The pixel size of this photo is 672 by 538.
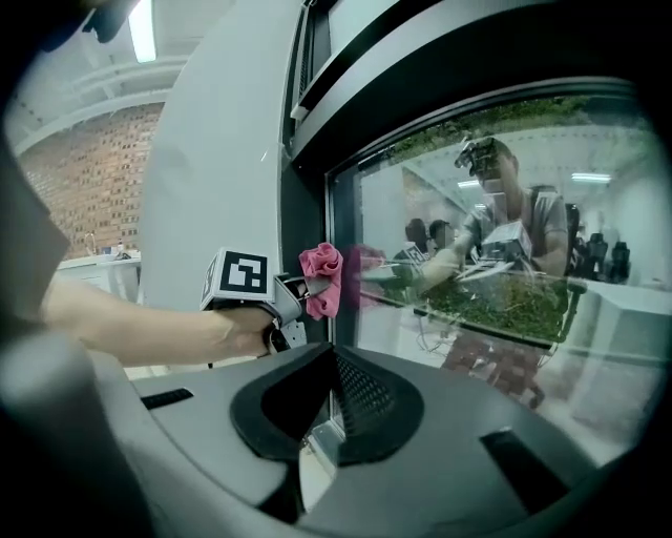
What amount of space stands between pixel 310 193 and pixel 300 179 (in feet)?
0.114

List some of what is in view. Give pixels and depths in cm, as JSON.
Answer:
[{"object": "cloth", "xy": [327, 256], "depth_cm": 28.2}]

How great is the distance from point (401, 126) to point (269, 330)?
1.015 feet

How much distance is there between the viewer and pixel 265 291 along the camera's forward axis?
0.176 meters

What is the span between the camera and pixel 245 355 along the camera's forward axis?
6.47 inches

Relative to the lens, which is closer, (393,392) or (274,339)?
(393,392)

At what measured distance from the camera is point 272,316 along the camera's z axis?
0.583 ft

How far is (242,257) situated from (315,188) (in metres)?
0.211

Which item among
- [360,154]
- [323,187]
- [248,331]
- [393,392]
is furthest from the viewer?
[323,187]

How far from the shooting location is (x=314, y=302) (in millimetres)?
291

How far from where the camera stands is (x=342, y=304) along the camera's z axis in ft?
1.234

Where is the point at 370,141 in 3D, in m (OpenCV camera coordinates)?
(0.054, -0.182, 0.193)

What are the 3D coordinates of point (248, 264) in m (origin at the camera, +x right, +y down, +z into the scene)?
(-0.103, -0.002, 0.178)

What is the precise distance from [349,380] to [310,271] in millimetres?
217

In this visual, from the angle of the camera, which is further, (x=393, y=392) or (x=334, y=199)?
(x=334, y=199)

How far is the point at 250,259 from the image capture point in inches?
7.16

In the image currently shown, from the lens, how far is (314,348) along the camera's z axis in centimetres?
9.5

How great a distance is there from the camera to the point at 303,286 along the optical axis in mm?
252
